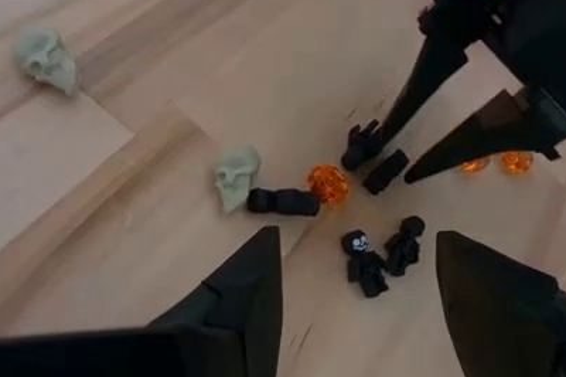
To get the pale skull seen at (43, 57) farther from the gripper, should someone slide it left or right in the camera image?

Left

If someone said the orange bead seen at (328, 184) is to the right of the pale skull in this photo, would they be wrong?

No

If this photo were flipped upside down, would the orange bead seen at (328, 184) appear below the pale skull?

No

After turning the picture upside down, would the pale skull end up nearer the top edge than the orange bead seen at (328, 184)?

No

